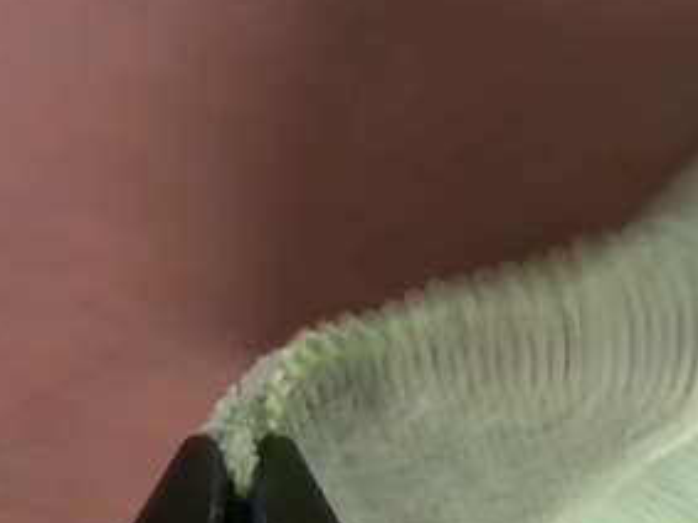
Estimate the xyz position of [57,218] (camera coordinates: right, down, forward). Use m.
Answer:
(-0.067, -0.010, 0.177)

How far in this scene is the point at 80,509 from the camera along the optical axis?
0.171m

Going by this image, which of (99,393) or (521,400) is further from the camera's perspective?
(99,393)

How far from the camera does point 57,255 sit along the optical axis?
177mm

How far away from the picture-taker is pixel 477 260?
0.523 feet

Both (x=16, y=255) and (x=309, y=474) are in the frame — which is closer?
(x=309, y=474)

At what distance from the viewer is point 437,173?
0.531 ft

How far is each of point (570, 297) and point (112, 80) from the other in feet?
0.355

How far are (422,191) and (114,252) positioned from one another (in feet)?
0.225

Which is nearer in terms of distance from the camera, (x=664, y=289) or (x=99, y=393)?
(x=664, y=289)

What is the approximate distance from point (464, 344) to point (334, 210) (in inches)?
1.47

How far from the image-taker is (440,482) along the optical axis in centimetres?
15.0

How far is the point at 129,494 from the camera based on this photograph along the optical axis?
0.554ft

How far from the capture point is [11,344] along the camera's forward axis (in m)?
0.177

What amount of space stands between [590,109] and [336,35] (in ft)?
0.172

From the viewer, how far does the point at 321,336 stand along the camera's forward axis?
0.525ft

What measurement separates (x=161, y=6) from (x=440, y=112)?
0.068 meters

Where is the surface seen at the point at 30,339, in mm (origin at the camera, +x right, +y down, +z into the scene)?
(-72, 18, 176)

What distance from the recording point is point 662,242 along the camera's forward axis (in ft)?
0.488

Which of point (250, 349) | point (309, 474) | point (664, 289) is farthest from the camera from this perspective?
point (250, 349)

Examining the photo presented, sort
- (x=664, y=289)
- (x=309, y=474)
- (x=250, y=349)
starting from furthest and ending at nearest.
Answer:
(x=250, y=349) > (x=664, y=289) > (x=309, y=474)

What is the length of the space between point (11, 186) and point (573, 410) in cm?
13.0

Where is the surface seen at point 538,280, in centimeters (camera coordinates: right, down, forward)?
(3.4, 0.3, 15.3)
